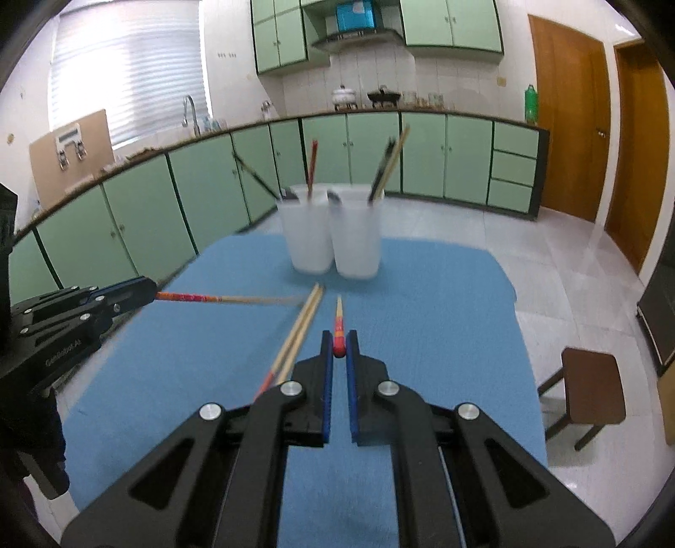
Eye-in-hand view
point column 128, row 331 to point column 411, row 373 straight line (centimetres) = 43.2
camera-nearest of point column 264, row 405 and point column 469, row 368 = point column 264, row 405
point column 229, row 326/point column 199, row 242 farther from lens = point column 199, row 242
foreground pick, point column 128, row 331 vs point column 411, row 373 = point column 411, row 373
camera range to point column 431, row 387 (centimetres) = 22.9
